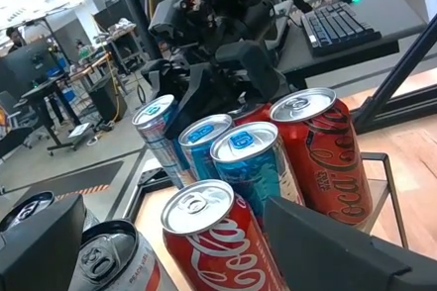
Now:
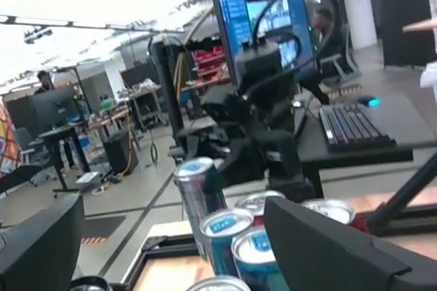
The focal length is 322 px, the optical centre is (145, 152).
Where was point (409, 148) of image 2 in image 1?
[395, 39]
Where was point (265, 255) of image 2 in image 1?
[244, 152]
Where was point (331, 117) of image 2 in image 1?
[313, 21]
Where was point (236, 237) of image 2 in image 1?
[215, 141]
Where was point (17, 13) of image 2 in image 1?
out of view
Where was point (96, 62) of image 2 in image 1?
[66, 9]
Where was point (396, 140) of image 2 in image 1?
[381, 31]
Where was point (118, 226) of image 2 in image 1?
[117, 171]
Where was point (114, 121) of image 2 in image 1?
[95, 68]
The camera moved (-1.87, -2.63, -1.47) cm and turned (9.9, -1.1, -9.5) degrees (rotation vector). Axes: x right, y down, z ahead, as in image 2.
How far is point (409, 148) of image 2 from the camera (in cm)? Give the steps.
In image 1: (395, 39)
Lens distortion: small
With the camera's turn undone = (395, 39) rotated by (-9.9, 1.1, 9.5) degrees = (407, 139)
Disparity in y = 139 - 148 = -9 px, too small to triangulate
Depth ≈ 82.7 cm
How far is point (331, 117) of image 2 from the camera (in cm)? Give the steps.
In image 1: (313, 21)
Lens distortion: small
With the camera's turn undone = (313, 21) rotated by (-9.9, 1.1, 9.5) degrees = (327, 109)
Disparity in y = 109 - 117 = -8 px, too small to triangulate
Depth ≈ 112.3 cm
